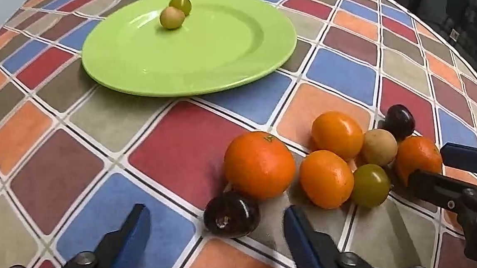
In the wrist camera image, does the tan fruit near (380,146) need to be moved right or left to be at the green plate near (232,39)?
Left.
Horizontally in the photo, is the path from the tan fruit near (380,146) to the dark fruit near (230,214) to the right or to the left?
Left.
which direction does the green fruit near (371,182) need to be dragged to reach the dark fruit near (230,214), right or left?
Left.
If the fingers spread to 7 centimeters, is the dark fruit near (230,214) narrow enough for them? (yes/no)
Yes.
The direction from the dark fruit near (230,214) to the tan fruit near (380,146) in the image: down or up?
Up.
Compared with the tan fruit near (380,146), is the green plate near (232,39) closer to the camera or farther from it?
Farther.
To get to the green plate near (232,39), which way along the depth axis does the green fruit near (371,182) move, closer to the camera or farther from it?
Farther.
